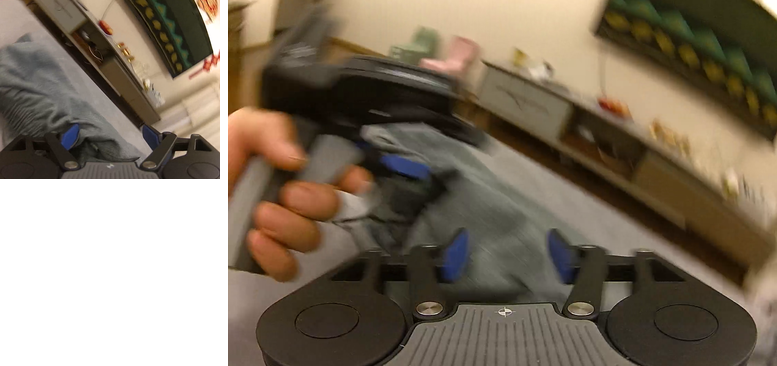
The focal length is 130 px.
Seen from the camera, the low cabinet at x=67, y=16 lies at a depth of 108.0 centimeters.
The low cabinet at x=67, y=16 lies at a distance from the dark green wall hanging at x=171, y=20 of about 114.3 centimeters.
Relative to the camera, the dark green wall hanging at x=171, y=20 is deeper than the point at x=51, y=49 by 93.3 centimeters.
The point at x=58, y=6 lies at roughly 101.6 centimeters from the camera.
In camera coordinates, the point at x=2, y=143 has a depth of 12.0 centimeters.
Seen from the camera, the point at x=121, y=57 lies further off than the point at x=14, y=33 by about 116.5 centimeters.
